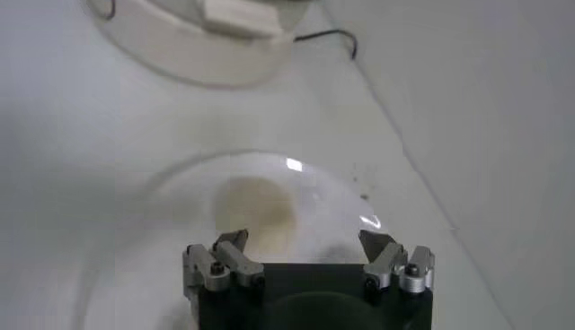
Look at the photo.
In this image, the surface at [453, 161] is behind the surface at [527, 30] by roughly 9.0 centimetres.
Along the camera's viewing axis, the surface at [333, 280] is 15.4 centimetres out.
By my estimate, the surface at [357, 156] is 42.3 centimetres from the camera.
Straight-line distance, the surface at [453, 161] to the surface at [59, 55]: 53.2 centimetres.
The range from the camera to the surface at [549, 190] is 34.3 centimetres.
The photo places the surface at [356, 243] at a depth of 34.7 centimetres.
